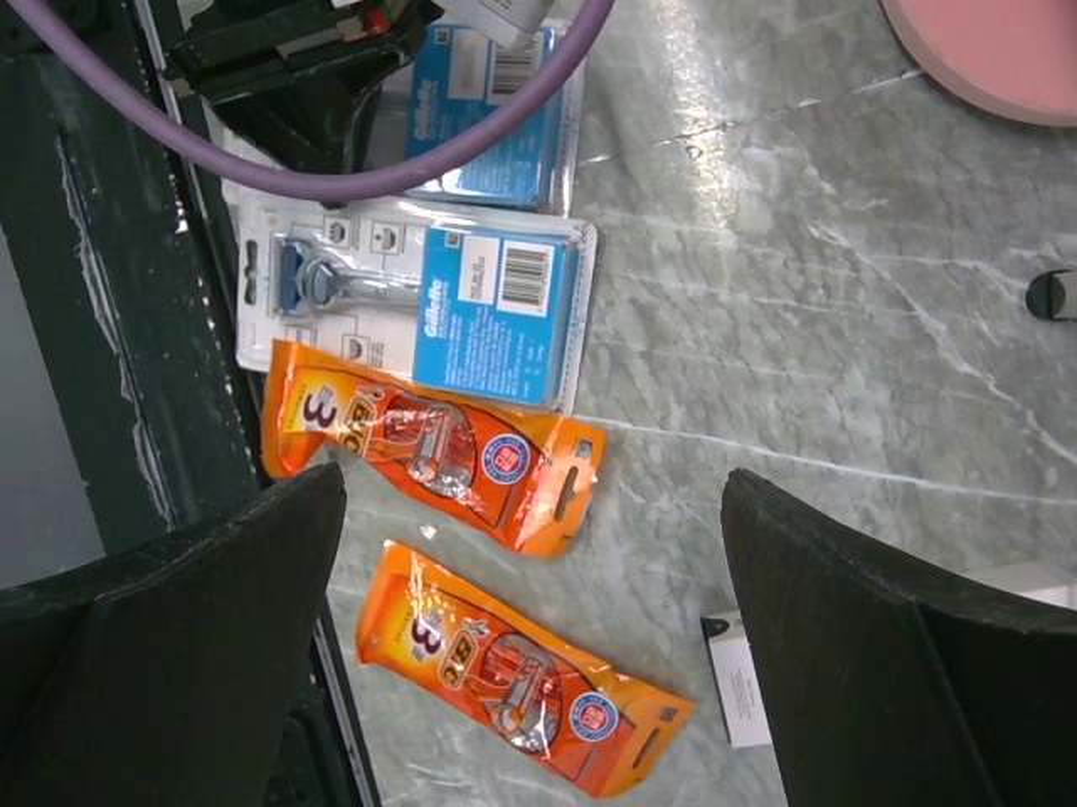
(1) Would you say the orange packet @ column 593, row 723 is wider than 8.6 cm? Answer yes or no.
Solution: no
(2) Work out how long the orange packet @ column 593, row 723 is. Answer in centimetres. Roughly is fine. Number only.
Solution: 18
(3) Let me know the depth of the orange packet @ column 593, row 723. Answer in centimetres. Roughly is fine. Number only.
Solution: 34
